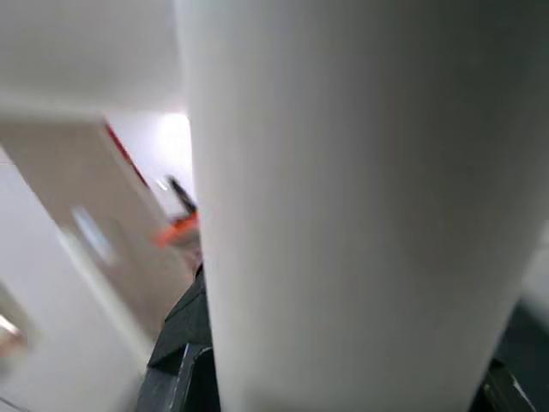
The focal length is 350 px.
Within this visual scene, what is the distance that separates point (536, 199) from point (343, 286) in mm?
28

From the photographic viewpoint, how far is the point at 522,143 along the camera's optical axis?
41 millimetres

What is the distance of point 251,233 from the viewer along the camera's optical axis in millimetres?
49

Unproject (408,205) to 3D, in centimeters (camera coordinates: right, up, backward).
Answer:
(1.6, 0.0, -4.2)

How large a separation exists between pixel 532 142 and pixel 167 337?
6.7 centimetres

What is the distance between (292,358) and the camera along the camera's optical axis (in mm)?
55

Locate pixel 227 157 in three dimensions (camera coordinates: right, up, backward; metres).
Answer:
(-0.006, 0.006, -0.047)

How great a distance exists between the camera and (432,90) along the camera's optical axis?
0.038 meters

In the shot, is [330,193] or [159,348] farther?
[159,348]

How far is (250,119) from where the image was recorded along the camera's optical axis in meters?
0.043

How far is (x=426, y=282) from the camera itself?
4.7 cm

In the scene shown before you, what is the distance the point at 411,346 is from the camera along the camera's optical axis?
0.171ft

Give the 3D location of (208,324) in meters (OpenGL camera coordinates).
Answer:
(-0.012, -0.023, -0.065)

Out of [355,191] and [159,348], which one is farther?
[159,348]

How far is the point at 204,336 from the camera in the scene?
6.3 centimetres

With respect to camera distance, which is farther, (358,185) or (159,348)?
(159,348)

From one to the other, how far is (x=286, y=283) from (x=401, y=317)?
0.056 feet

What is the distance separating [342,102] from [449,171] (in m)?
0.015

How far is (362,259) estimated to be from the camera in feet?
0.150

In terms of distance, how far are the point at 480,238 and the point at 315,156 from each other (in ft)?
0.081

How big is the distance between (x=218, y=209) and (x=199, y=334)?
27 millimetres
